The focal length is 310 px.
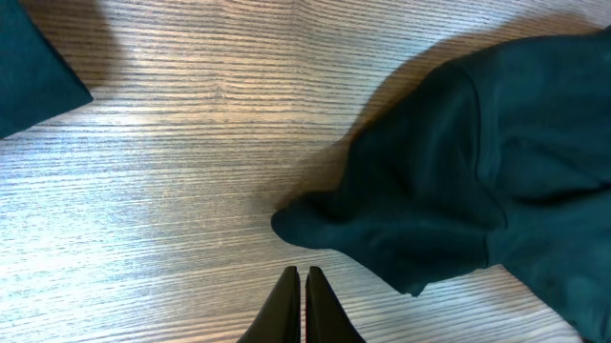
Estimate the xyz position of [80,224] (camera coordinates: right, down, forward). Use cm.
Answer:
(-11.3, 2.6, 15.4)

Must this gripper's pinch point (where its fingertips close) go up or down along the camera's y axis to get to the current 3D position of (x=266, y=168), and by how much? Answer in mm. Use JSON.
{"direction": "up", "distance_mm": 36}

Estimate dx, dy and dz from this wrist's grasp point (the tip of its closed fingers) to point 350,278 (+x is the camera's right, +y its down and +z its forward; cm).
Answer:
(3.4, 4.5, 13.2)

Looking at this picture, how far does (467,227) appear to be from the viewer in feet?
0.724

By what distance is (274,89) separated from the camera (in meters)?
0.161

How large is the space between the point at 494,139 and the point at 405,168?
0.070m

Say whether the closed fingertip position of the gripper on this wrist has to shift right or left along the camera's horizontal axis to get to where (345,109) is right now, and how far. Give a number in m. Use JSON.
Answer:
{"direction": "right", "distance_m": 0.023}

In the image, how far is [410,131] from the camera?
7.22 inches

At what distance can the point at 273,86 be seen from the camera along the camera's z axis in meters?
0.161

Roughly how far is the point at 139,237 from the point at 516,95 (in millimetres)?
245

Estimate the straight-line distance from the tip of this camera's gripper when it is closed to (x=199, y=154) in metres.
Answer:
0.095

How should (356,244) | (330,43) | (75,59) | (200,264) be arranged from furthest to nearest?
1. (356,244)
2. (200,264)
3. (330,43)
4. (75,59)

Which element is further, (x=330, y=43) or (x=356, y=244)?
(x=356, y=244)

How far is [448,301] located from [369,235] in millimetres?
138

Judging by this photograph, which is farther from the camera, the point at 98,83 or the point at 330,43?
the point at 330,43

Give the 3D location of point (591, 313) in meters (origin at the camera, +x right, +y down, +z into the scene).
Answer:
(0.335, 0.167, 0.362)

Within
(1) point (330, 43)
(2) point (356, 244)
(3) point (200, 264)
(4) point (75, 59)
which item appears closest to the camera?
(4) point (75, 59)

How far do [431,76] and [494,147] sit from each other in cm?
7.1

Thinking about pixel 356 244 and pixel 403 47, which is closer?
pixel 403 47

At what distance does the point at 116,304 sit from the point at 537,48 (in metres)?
0.299

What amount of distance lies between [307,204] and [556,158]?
0.662 ft

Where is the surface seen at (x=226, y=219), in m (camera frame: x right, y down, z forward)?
(-0.046, 0.028, 0.179)

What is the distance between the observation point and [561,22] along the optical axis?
0.206 metres

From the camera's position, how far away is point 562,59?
0.202 metres

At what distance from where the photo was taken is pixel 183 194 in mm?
165

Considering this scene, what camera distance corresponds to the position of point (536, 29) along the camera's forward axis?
201mm

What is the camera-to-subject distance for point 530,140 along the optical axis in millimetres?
224
